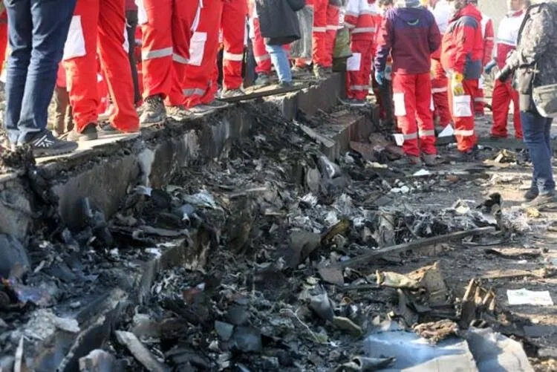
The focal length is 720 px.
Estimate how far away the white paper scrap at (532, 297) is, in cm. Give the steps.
Endpoints: (507, 296), (551, 298)
Real size ~ 30.7 cm
Size in the image = sqrt((551 - 507)**2 + (298 - 296)**2) = 44 px
Distance from the camera = focal length * real size / size in the image = 720 * 30.7 / 44 = 502.4 cm
